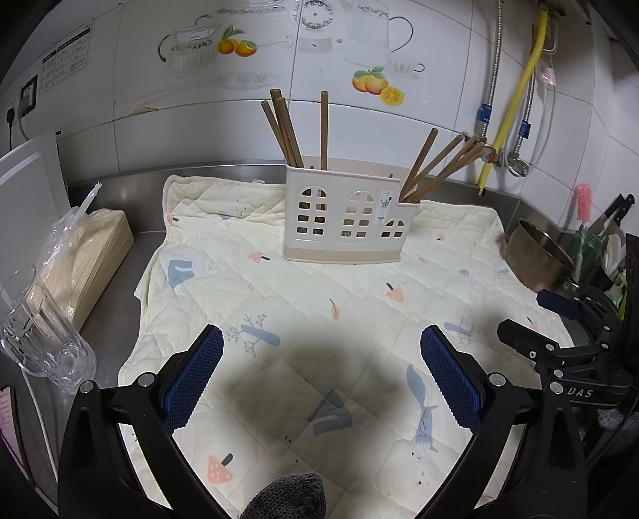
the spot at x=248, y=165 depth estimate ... 0.368 metres
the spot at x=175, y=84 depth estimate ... 0.272 metres
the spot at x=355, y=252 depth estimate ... 0.366 metres
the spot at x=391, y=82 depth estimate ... 0.336 metres
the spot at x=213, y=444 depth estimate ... 0.151 metres
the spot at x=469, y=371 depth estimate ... 0.068 metres
